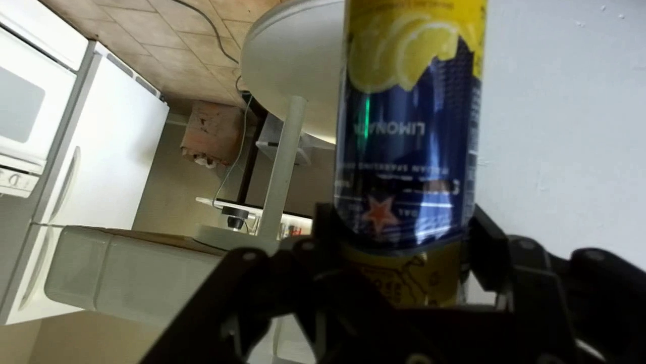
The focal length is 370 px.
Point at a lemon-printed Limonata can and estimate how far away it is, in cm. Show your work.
Position in the image: (409, 104)
Edge pixels: (337, 146), (476, 155)
Apparent size = √((476 − 337)² + (155 − 146)²) = 139 px
True size ≈ 5.1 cm
Depth = focal length × true size ÷ apparent size = 370 × 5.1 ÷ 139 = 13.6 cm
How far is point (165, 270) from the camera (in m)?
0.297
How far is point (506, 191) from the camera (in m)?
0.288
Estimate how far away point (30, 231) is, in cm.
199.7
